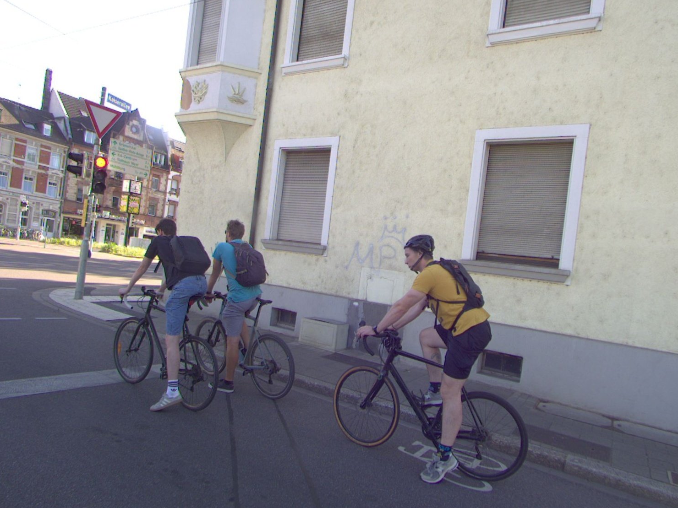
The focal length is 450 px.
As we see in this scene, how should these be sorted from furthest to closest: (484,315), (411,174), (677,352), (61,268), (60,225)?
1. (60,225)
2. (61,268)
3. (411,174)
4. (677,352)
5. (484,315)

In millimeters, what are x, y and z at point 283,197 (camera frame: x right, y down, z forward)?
(-1098, -1088, 9033)

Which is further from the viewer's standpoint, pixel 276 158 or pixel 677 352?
pixel 276 158

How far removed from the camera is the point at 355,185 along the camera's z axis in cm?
794

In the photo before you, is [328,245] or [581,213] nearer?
[581,213]

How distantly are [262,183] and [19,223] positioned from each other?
5563 centimetres

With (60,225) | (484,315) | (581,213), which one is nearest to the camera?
(484,315)

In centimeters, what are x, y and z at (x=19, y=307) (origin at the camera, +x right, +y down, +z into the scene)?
(-595, 96, 859)

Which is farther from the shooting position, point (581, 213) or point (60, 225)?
point (60, 225)

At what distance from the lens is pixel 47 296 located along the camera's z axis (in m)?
10.5

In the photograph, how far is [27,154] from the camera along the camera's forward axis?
173ft

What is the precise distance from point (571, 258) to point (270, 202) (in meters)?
5.47

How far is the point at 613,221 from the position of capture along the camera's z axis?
18.9 ft

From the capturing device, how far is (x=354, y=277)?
25.6 ft

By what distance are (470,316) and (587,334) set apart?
10.7ft

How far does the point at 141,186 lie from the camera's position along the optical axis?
3446 centimetres

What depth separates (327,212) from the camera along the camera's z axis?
26.9 ft

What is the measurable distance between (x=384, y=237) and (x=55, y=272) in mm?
13547

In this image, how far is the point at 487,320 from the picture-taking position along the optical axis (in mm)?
3520

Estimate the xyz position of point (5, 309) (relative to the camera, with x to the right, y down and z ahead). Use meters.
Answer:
(-5.93, 0.96, 8.22)

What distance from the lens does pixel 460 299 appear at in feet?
11.6

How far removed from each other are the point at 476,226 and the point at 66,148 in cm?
6121

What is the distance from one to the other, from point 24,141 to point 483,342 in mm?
62055
